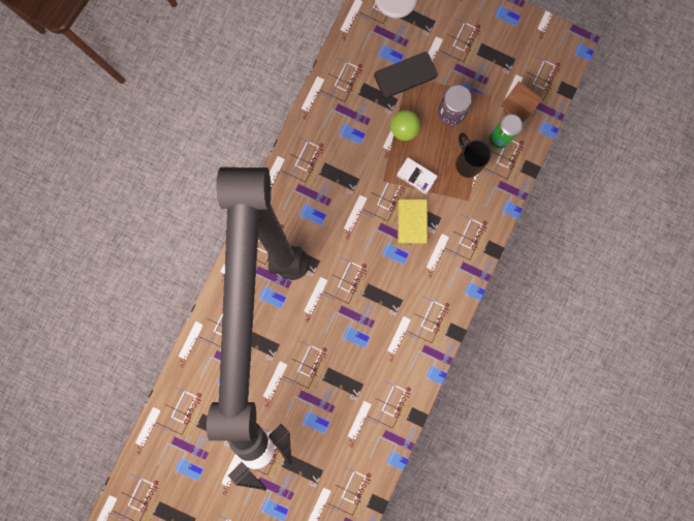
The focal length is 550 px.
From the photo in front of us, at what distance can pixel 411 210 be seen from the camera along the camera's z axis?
1395mm

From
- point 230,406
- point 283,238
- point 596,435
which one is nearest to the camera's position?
point 230,406

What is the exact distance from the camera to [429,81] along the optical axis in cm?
143.9

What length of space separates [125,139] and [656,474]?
251.8 centimetres

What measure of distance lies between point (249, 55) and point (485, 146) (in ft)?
4.364

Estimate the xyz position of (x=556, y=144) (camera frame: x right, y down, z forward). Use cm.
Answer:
(86.4, -48.0, 221.2)

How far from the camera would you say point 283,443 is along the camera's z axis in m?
1.115

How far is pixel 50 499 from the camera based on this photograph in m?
2.191

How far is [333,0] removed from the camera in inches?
89.83

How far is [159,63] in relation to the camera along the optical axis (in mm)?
2288

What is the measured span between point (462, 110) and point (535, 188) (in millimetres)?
1011

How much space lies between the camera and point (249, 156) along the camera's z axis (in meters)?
2.251

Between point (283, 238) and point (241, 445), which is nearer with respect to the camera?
point (241, 445)

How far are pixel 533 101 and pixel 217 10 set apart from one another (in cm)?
150.7

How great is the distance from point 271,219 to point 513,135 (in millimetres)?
670

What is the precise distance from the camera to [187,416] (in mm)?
1407

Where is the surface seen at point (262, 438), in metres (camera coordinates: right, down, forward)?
(-0.152, 0.325, 1.013)

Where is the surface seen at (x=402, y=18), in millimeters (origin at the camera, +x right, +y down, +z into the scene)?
(148, -645, 1454)

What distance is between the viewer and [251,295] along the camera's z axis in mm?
888

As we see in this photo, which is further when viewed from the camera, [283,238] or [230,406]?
[283,238]

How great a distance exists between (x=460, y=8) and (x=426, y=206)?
1.793 ft

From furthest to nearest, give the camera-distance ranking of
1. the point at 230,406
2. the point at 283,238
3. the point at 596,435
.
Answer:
1. the point at 596,435
2. the point at 283,238
3. the point at 230,406

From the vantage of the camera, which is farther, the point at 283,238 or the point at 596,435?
the point at 596,435
